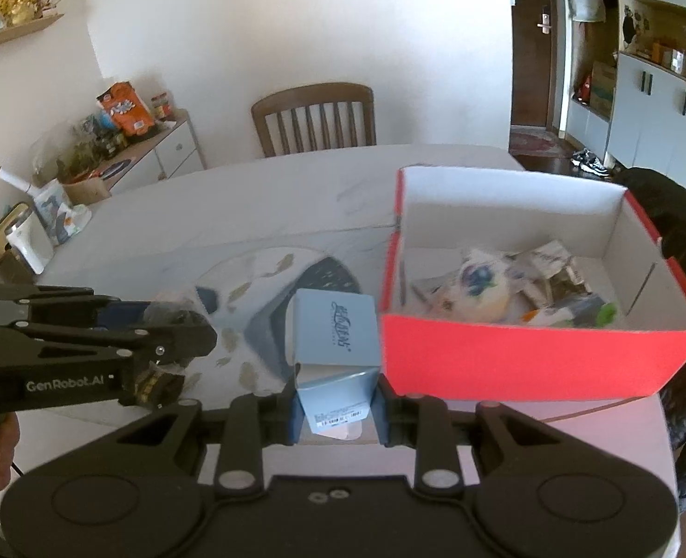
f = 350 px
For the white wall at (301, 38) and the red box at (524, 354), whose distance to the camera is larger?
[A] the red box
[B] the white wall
B
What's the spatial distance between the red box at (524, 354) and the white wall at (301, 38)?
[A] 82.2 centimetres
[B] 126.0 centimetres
B
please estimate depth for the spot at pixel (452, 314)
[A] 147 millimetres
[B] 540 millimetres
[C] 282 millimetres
C
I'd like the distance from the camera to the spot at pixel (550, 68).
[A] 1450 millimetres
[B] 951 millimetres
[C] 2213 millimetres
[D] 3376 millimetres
C
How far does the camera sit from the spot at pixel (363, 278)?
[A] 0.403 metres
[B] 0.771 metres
A
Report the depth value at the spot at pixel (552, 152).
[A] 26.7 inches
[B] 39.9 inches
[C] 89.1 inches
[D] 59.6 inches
C
